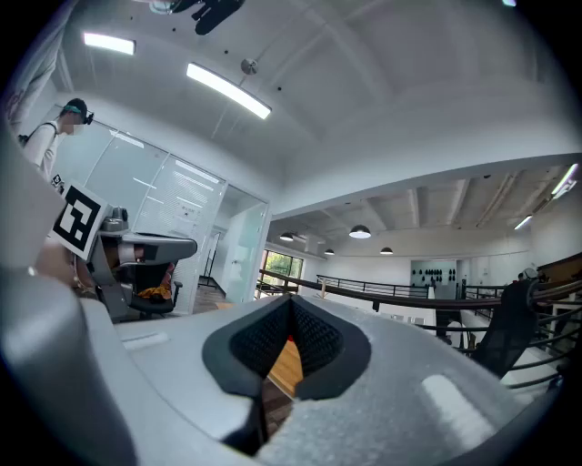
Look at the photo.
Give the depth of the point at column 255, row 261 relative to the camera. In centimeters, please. 248.3 cm
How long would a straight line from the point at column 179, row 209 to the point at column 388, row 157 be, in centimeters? 291.9 cm
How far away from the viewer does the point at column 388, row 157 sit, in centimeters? 133.6 cm
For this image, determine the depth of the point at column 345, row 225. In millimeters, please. 5728 mm
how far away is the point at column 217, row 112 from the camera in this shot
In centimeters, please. 184.4 cm
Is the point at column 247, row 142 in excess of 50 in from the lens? yes
